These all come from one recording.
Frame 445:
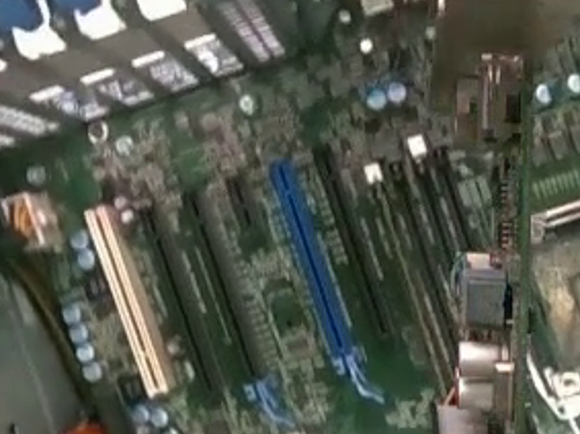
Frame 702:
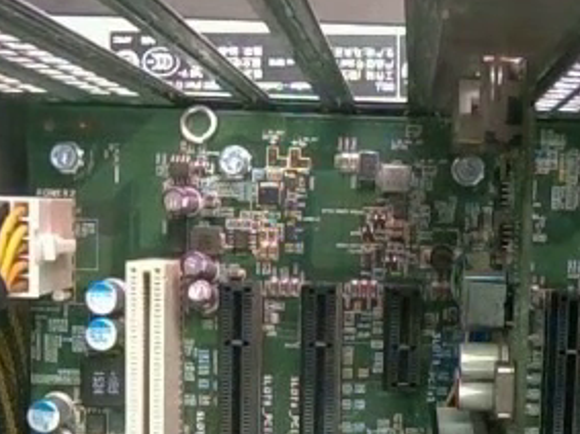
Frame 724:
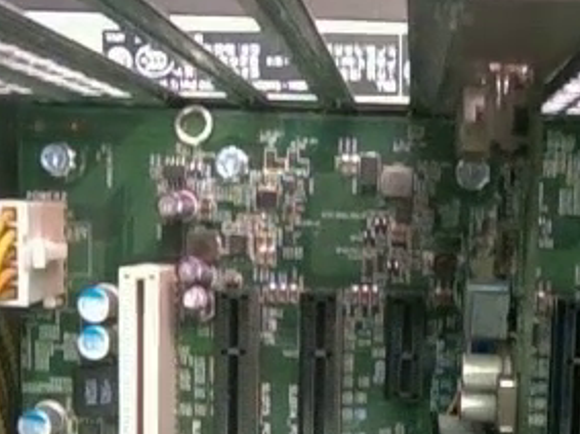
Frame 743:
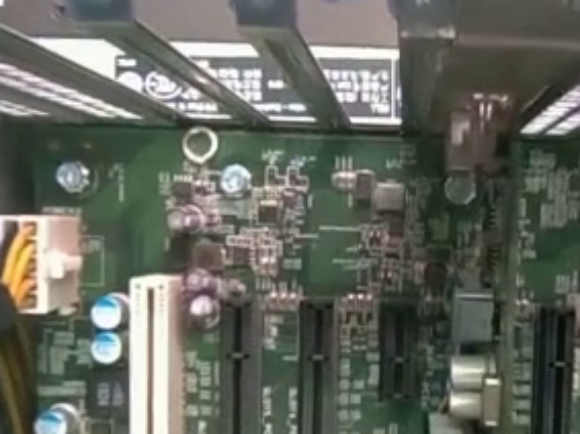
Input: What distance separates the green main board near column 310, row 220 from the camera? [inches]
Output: 8.4 in
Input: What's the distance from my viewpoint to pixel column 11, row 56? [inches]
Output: 5.3 in
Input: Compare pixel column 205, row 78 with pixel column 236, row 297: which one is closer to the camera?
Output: pixel column 205, row 78
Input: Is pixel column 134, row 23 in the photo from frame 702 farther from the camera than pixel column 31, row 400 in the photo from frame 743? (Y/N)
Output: N
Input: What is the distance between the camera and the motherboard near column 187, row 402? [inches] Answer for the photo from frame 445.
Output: 14.7 in
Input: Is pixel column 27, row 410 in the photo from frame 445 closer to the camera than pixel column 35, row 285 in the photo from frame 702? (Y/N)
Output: N
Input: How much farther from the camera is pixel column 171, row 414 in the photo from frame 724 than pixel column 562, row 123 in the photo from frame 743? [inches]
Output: 1.1 in
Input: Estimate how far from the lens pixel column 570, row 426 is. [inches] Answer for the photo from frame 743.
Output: 7.9 in
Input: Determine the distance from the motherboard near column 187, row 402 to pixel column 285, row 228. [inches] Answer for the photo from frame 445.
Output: 3.6 in
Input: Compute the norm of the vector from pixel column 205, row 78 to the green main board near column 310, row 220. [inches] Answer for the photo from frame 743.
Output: 2.7 in
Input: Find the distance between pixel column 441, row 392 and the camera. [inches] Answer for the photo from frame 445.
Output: 14.1 in
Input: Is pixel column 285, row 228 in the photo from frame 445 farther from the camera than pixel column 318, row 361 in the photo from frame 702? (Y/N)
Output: Y
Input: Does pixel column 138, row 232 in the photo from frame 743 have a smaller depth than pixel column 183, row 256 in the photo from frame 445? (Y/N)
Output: Y
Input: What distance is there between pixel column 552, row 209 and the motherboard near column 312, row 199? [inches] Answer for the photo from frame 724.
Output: 2.3 in
